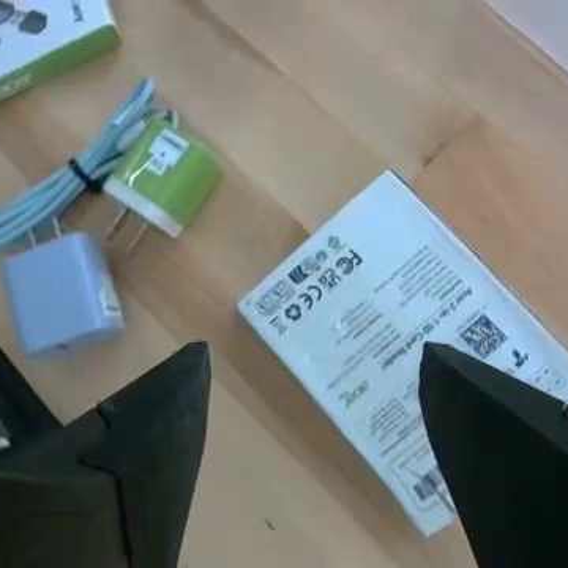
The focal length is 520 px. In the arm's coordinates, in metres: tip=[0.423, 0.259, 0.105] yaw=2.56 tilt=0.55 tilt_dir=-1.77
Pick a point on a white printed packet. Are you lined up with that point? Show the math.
White printed packet: pixel (373, 332)
Where the gripper would land: (355, 367)
Offset right in the image ≈ 0.008 m
Offset up in the image ≈ 0.014 m
Image right, in the arm's axes = (cos(yaw), sin(yaw)) = (cos(2.56), sin(2.56)) = (-0.836, 0.549)
Image up, in the arm's axes = (-sin(yaw), cos(yaw)) = (-0.549, -0.836)
Move = offset right * image right + offset up * image up = 0.008 * (-0.836, 0.549) + 0.014 * (-0.549, -0.836) = (-0.014, -0.007) m
Goal = tip + move = (0.423, 0.259) + (-0.014, -0.007) = (0.409, 0.252) m
Length of the move = sqrt((-0.014)^2 + (-0.007)^2) = 0.016 m
Lined up (within 0.02 m)? 0.016 < 0.02, so yes
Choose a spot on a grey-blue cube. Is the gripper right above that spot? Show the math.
Grey-blue cube: pixel (63, 300)
Where the gripper would land: (355, 367)
Offset right in the image ≈ -0.117 m
Offset up in the image ≈ 0.026 m
Image right, in the arm's axes = (cos(yaw), sin(yaw)) = (cos(2.56), sin(2.56)) = (-0.836, 0.549)
Image up, in the arm's axes = (-sin(yaw), cos(yaw)) = (-0.549, -0.836)
Move = offset right * image right + offset up * image up = -0.117 * (-0.836, 0.549) + 0.026 * (-0.549, -0.836) = (0.084, -0.086) m
Goal = tip + move = (0.423, 0.259) + (0.084, -0.086) = (0.507, 0.173) m
Length of the move = sqrt(0.084^2 + (-0.086)^2) = 0.120 m
Lined up (within 0.02 m)? 0.120 >= 0.02, so no
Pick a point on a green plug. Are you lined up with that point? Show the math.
Green plug: pixel (160, 166)
Where the gripper would land: (355, 367)
Offset right in the image ≈ -0.075 m
Offset up in the image ≈ 0.080 m
Image right, in the arm's axes = (cos(yaw), sin(yaw)) = (cos(2.56), sin(2.56)) = (-0.836, 0.549)
Image up, in the arm's axes = (-sin(yaw), cos(yaw)) = (-0.549, -0.836)
Move = offset right * image right + offset up * image up = -0.075 * (-0.836, 0.549) + 0.080 * (-0.549, -0.836) = (0.019, -0.108) m
Goal = tip + move = (0.423, 0.259) + (0.019, -0.108) = (0.442, 0.151) m
Length of the move = sqrt(0.019^2 + (-0.108)^2) = 0.110 m
Lined up (within 0.02 m)? 0.110 >= 0.02, so no
